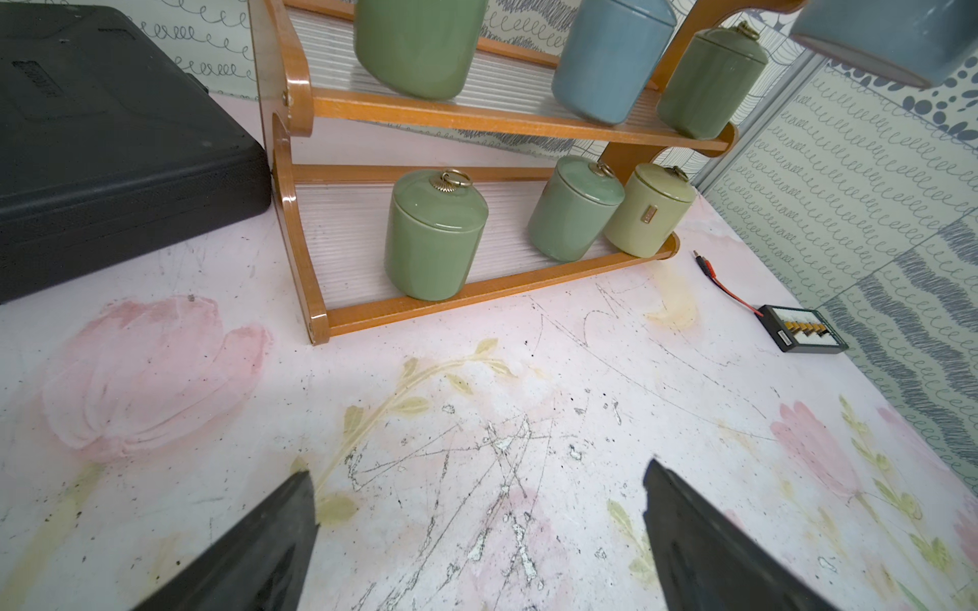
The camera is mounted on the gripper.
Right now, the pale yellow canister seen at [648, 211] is 401 millimetres from the gripper tips.
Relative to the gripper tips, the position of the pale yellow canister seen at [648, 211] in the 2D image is higher.
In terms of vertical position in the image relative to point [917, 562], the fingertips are further up.
